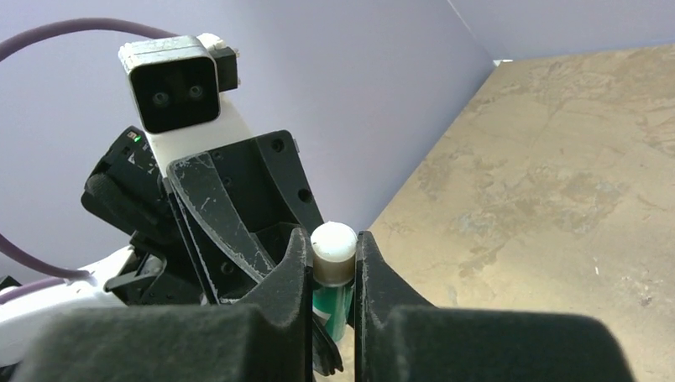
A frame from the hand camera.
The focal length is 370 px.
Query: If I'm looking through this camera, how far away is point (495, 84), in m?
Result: I'd say 0.732 m.
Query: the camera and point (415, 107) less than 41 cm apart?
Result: no
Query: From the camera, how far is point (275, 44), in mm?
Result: I'd estimate 663 mm.
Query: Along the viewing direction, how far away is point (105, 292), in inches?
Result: Its depth is about 11.7 in.
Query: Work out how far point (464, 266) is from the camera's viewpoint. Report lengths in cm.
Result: Its depth is about 51.6 cm.
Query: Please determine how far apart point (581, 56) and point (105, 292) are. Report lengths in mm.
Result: Around 728 mm, point to point.
